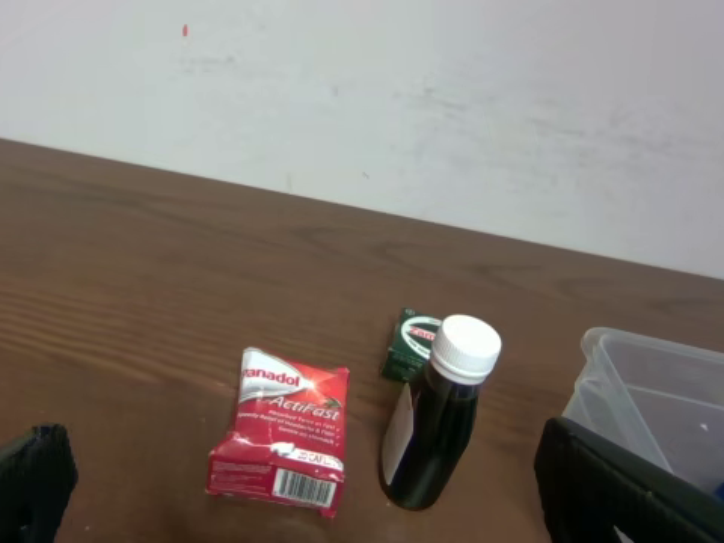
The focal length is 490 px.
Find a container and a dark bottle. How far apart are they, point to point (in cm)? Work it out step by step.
Container: pixel (673, 398), depth ≈ 28.6 cm
Dark bottle: pixel (432, 421), depth ≈ 24.0 cm
Difference in the image plane ≈ 15.6 cm
Depth difference = 28.6 − 24.0 = 4.6 cm
Straight-line distance = √(difference in the image plane² + depth difference²) = √(15.6² + 4.6²) = 16.3 cm
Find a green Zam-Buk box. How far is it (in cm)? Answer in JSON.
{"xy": [408, 353], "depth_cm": 35.2}
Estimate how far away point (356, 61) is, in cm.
53.2
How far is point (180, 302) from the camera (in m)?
0.403
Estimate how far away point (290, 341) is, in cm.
38.1
